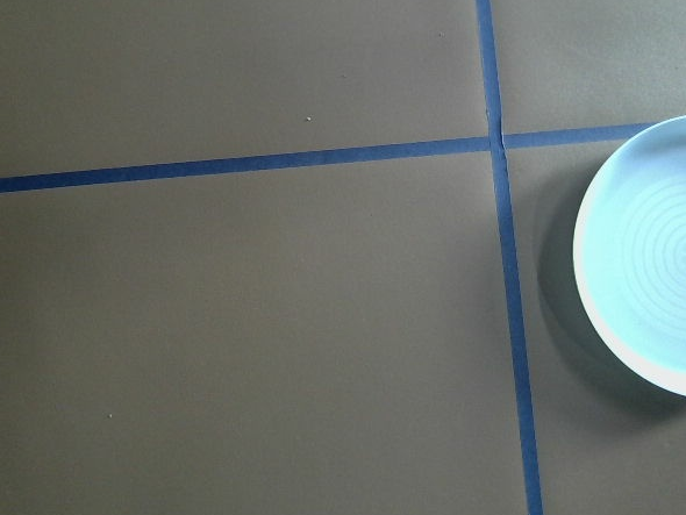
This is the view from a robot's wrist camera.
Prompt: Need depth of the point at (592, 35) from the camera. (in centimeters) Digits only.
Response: 38.2

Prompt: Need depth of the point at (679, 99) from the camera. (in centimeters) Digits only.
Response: 37.9

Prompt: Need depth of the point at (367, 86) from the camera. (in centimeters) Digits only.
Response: 38.2

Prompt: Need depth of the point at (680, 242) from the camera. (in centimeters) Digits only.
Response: 37.2

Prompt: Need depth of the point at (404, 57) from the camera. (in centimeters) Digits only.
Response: 38.3

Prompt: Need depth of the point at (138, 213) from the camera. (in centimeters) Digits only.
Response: 37.8

